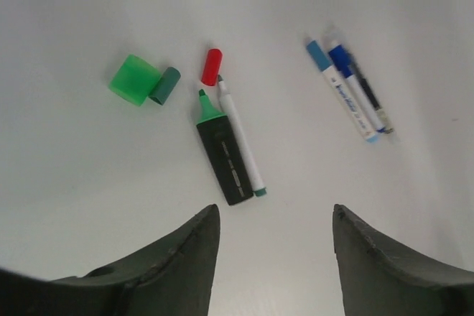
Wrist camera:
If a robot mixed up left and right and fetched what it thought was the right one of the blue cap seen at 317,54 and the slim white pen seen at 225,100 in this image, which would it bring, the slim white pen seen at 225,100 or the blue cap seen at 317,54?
The slim white pen

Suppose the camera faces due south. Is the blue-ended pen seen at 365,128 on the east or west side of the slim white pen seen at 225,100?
West

